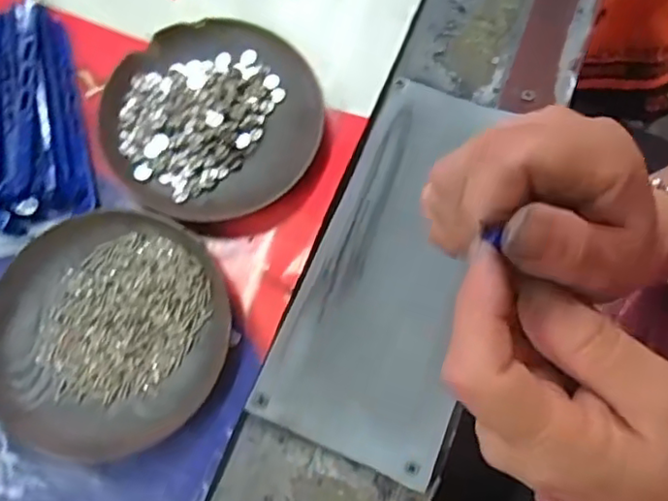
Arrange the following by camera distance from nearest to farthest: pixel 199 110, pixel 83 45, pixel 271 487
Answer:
pixel 271 487 < pixel 199 110 < pixel 83 45

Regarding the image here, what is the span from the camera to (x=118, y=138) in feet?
1.118

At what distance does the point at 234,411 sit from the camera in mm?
309

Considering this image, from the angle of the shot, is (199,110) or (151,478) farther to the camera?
(199,110)

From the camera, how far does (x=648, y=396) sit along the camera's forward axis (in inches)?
7.55

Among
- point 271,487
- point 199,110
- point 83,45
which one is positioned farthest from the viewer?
point 83,45

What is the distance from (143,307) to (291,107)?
0.429ft

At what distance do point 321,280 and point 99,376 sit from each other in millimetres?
115

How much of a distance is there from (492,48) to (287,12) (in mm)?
122

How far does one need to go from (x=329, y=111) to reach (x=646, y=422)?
231 mm

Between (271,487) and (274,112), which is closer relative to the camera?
(271,487)

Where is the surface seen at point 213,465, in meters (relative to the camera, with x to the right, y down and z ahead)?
(-0.056, 0.102, 0.305)

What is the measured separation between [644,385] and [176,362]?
210mm

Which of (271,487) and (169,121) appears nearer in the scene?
(271,487)

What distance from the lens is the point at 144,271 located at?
0.321 meters

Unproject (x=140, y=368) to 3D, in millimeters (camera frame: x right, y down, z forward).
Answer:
(-93, 57, 311)

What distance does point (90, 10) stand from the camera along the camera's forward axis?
14.81 inches

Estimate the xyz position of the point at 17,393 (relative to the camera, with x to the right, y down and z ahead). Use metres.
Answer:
(-0.148, 0.067, 0.308)

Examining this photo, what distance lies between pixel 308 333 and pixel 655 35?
0.721 metres

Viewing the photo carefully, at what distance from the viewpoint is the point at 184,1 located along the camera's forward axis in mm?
374

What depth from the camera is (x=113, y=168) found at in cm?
33.6

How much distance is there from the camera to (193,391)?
309 mm

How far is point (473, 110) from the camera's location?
34.4 centimetres
